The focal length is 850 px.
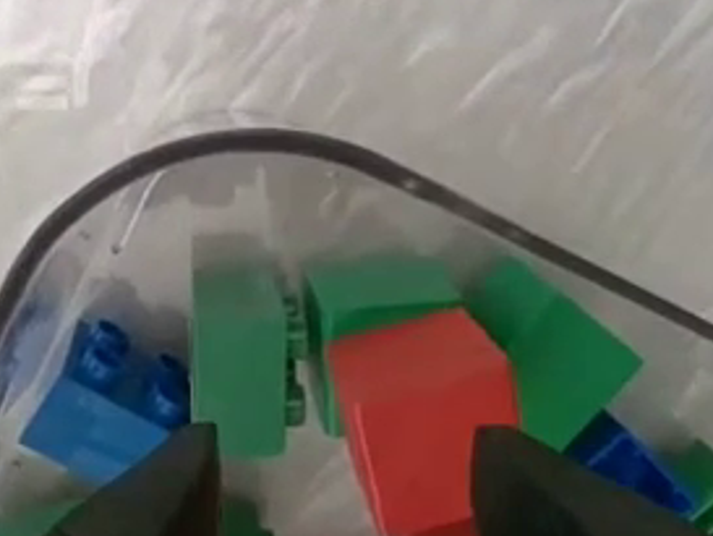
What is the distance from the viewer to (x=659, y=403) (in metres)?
0.240

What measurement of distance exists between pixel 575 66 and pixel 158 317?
0.378 ft

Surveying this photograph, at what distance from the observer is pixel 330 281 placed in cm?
19.8

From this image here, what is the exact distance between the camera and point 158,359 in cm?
20.0

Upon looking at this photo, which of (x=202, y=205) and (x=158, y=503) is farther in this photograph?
(x=202, y=205)

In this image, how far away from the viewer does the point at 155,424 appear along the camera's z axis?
175 mm

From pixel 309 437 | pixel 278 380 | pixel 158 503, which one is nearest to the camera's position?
pixel 158 503

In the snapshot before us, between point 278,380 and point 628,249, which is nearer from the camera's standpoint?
point 278,380

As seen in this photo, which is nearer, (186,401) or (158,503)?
(158,503)

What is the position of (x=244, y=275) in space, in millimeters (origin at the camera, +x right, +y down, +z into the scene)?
(-27, 2, 201)

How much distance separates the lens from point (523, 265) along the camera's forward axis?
21.3 centimetres

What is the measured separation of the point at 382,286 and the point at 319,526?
3.09 inches

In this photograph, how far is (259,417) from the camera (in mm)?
179

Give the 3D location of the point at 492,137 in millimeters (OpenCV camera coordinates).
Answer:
(31, -31, 209)

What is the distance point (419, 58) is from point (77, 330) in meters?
0.103

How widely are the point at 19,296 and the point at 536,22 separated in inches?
5.41

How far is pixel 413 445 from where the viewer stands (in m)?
0.161

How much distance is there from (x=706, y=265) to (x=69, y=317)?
0.534ft

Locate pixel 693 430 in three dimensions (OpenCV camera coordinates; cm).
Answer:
(9.1, 4.5, 24.4)

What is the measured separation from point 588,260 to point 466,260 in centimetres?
3.2

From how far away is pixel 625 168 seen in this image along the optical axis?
8.58 inches

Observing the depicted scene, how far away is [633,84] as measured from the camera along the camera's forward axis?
21.2cm

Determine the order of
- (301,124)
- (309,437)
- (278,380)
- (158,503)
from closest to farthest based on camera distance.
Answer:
1. (158,503)
2. (278,380)
3. (301,124)
4. (309,437)
